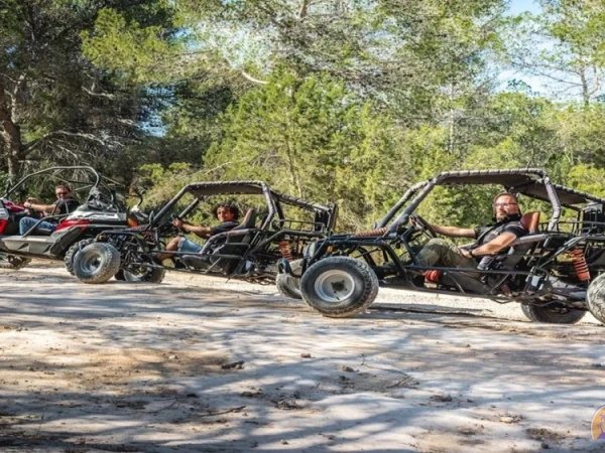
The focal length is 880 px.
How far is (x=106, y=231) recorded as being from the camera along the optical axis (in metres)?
12.2

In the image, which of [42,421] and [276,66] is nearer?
[42,421]

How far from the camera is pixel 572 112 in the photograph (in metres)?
20.1

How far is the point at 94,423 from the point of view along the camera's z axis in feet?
15.7

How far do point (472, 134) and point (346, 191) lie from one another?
597 inches

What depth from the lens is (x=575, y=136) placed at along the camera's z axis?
21.9 meters

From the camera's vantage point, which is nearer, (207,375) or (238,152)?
(207,375)

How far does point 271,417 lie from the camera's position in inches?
198

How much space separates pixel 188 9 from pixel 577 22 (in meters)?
8.76

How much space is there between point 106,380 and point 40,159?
65.8ft

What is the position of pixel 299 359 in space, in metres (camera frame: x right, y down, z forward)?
(-0.02, 0.99, 6.54)

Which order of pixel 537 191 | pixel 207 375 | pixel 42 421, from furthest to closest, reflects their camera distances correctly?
pixel 537 191, pixel 207 375, pixel 42 421

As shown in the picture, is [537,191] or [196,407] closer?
[196,407]

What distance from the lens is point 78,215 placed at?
12.9m

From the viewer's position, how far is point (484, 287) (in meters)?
8.93

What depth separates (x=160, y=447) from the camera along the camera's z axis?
4353mm

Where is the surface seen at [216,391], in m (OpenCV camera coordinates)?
(-0.55, 1.05, 5.65)

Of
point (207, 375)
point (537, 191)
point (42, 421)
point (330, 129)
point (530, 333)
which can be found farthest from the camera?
point (330, 129)

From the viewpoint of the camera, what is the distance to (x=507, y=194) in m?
9.17

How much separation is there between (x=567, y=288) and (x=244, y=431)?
528 cm

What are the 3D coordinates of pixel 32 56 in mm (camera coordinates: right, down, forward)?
(-6883, -4338, 22726)

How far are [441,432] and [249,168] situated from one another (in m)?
13.5

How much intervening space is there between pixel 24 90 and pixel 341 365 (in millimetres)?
20100
